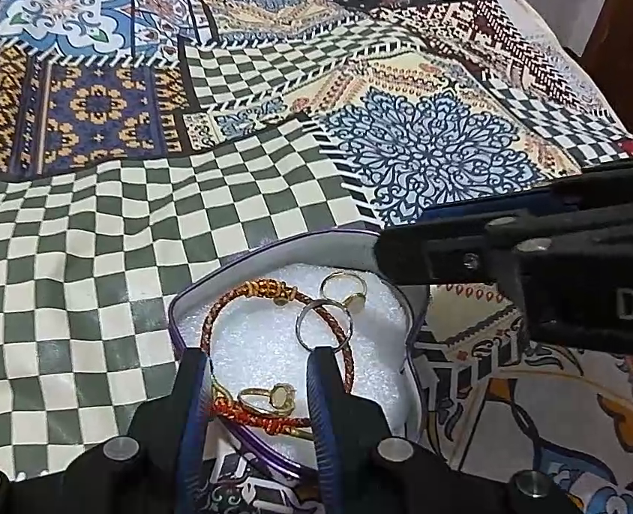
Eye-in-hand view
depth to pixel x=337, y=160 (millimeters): 249
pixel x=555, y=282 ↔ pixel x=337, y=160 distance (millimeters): 181
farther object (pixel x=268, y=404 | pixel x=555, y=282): pixel x=268, y=404
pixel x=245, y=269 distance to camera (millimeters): 177
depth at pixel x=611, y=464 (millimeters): 136
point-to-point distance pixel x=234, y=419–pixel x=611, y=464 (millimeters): 143
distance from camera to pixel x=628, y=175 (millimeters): 114
